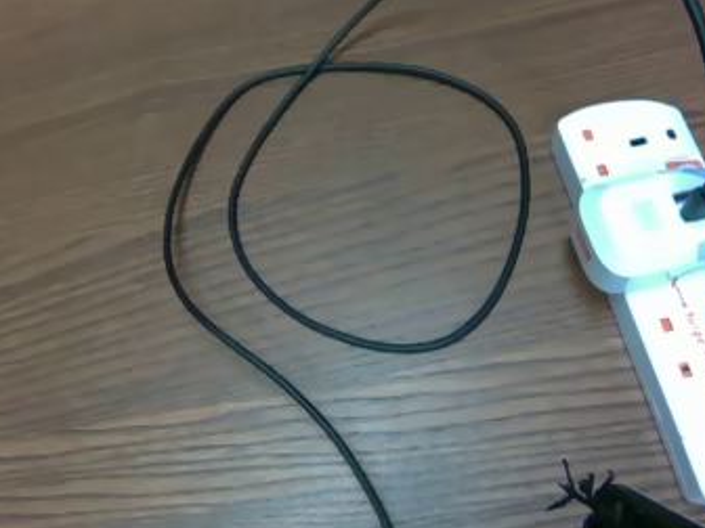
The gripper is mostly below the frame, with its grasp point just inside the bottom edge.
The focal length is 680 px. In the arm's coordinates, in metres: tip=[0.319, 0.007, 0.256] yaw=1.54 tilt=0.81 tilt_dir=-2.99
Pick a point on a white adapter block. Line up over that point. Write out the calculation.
White adapter block: pixel (655, 227)
Where the gripper would land: (358, 525)
Gap right in the image: about 0.141 m
Gap up in the image: about 0.126 m
Image right, in the arm's axes = (cos(yaw), sin(yaw)) = (cos(1.54), sin(1.54)) = (0.031, 1.000)
Image up, in the arm's axes = (-sin(yaw), cos(yaw)) = (-1.000, 0.031)
Move = gap right * image right + gap up * image up = 0.141 * (0.031, 1.000) + 0.126 * (-1.000, 0.031) = (-0.122, 0.145) m
Target = tip + move = (0.319, 0.007) + (-0.122, 0.145) = (0.197, 0.152) m
Length of the move = sqrt((-0.122)^2 + 0.145^2) = 0.189 m
Lined up before the move (within 0.02 m)? 0.189 >= 0.02, so no
